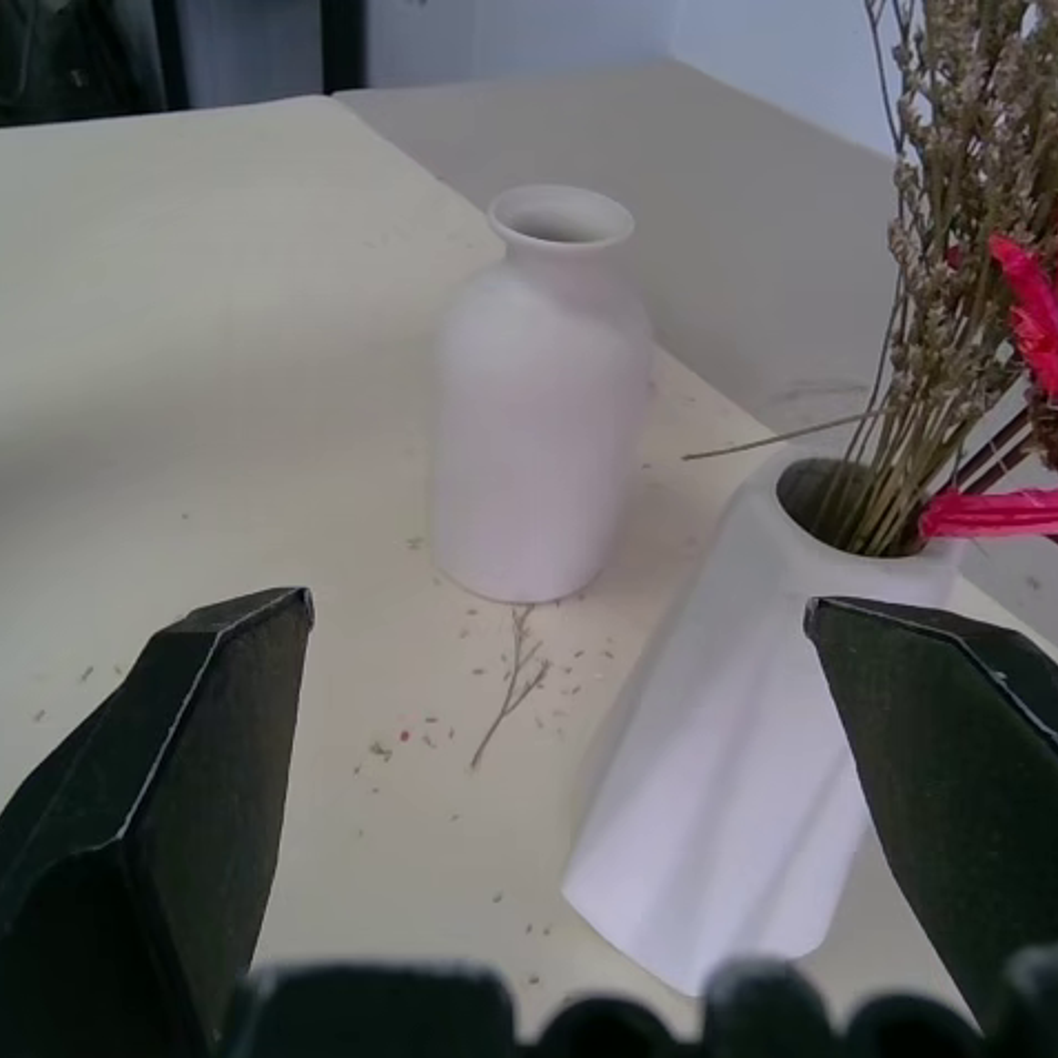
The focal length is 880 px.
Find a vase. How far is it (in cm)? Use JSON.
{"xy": [548, 338], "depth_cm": 27.1}
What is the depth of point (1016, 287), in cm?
12.8
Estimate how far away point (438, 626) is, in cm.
33.5
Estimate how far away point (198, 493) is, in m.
0.376
